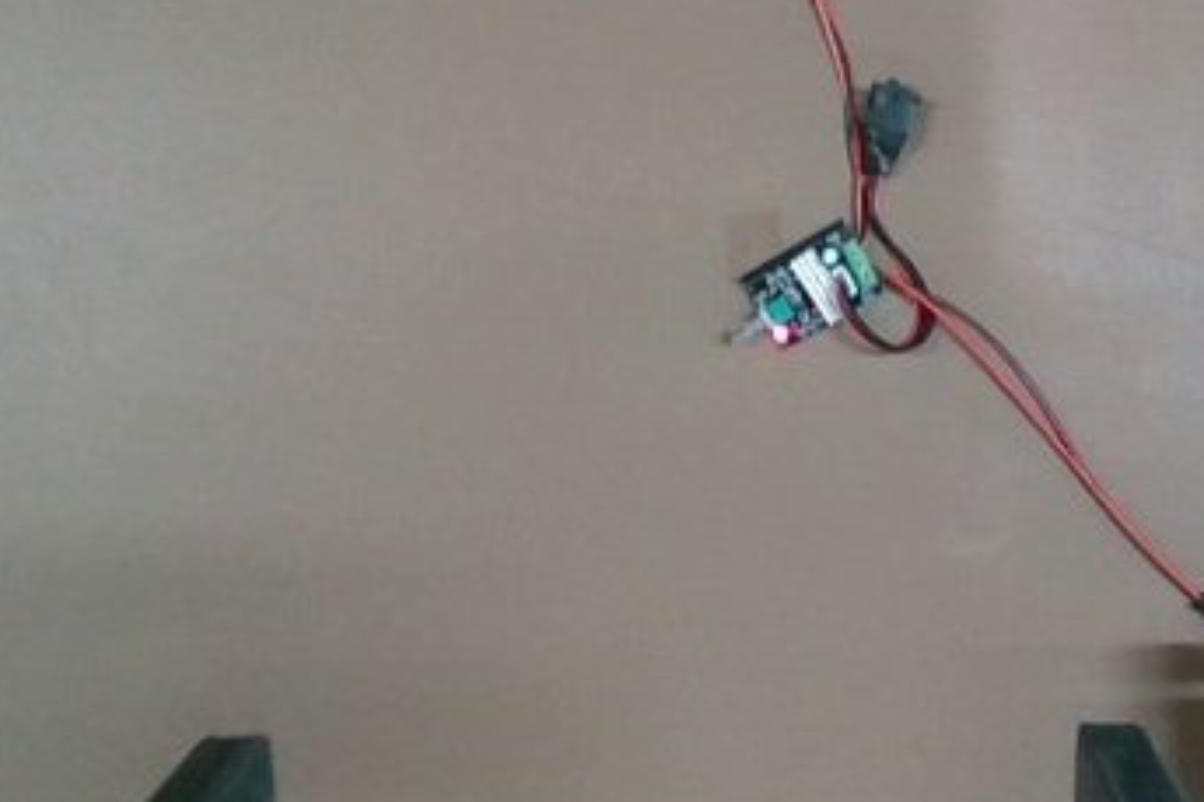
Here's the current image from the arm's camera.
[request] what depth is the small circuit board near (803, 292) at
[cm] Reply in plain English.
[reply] Its depth is about 55.6 cm.
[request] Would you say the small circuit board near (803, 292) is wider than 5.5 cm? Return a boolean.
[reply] false
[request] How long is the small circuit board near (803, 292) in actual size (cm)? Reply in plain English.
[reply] About 6.4 cm.
